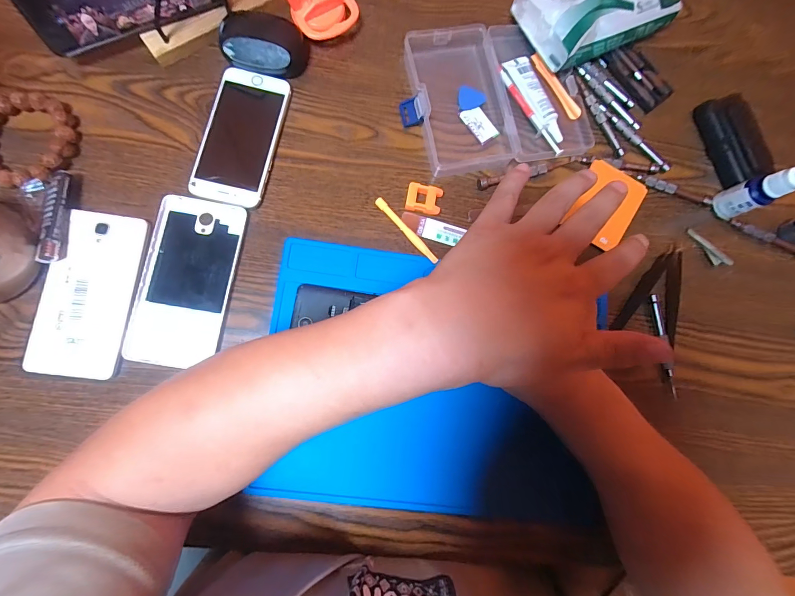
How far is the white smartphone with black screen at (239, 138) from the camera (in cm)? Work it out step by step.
Opposite edges: (256, 73), (220, 202)
True span across the line of sight ≈ 13.0 cm
Apparent span = √((256 − 220)² + (202 − 73)²) = 134 px
Focal length ≈ 360 px
Distance from the camera = focal length × true span ÷ apparent span = 360 × 13.0 ÷ 134 = 34.9 cm
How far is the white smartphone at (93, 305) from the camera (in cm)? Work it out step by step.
Opposite edges: (105, 213), (66, 377)
True span across the line of sight ≈ 14.6 cm
Apparent span = √((105 − 66)² + (377 − 213)²) = 169 px
Distance from the camera = focal length × true span ÷ apparent span = 360 × 14.6 ÷ 169 = 31.1 cm
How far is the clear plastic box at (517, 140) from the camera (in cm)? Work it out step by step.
Opposite edges: (421, 124), (590, 124)
True span across the line of sight ≈ 17.6 cm
Apparent span = 590 − 421 = 169 px
Distance from the camera = focal length × true span ÷ apparent span = 360 × 17.6 ÷ 169 = 37.5 cm
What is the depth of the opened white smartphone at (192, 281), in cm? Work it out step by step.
Opposite edges: (205, 199), (168, 367)
True span across the line of sight ≈ 15.6 cm
Apparent span = √((205 − 168)² + (367 − 199)²) = 172 px
Distance from the camera = focal length × true span ÷ apparent span = 360 × 15.6 ÷ 172 = 32.7 cm
